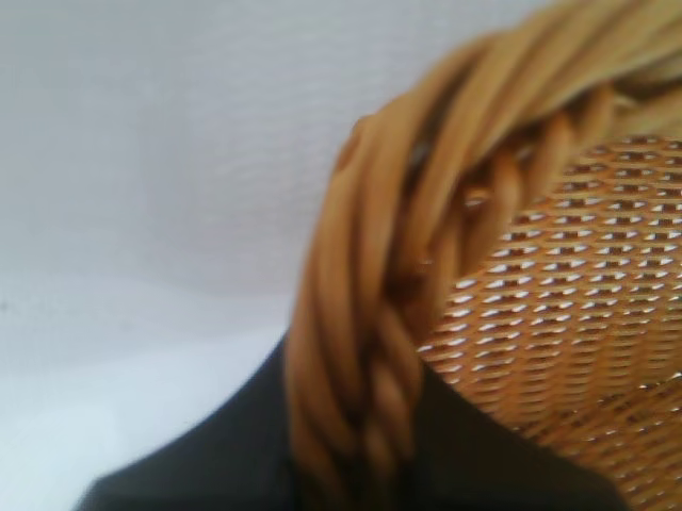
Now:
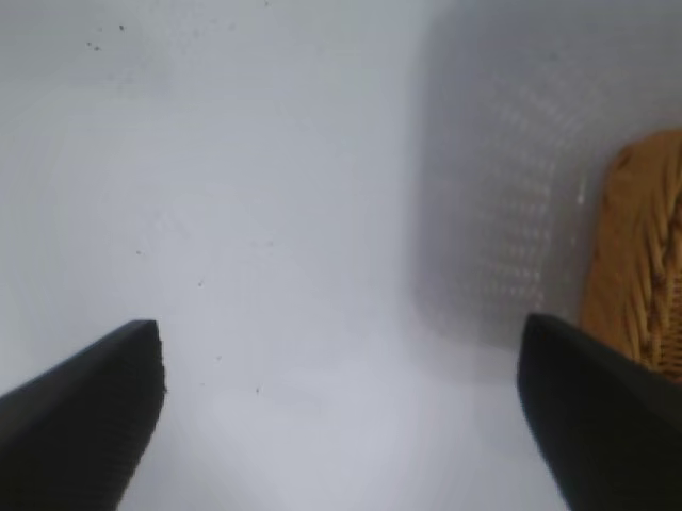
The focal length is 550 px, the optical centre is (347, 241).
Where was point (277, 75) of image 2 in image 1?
out of view
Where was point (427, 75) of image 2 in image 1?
out of view
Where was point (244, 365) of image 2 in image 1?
out of view
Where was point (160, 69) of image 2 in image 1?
out of view
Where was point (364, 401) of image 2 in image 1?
[3, 421]
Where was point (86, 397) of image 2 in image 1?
on the gripper
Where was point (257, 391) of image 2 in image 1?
out of view
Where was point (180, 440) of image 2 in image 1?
out of view
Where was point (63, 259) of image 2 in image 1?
out of view
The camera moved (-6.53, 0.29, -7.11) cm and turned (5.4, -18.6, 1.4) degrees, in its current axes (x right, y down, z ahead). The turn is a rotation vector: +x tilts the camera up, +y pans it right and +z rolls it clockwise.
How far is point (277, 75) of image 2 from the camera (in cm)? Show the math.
In image 1: out of view, so can't triangulate
Estimated depth: about 23.9 cm
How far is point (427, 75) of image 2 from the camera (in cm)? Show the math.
In image 1: out of view, so can't triangulate
Estimated depth: about 24.5 cm
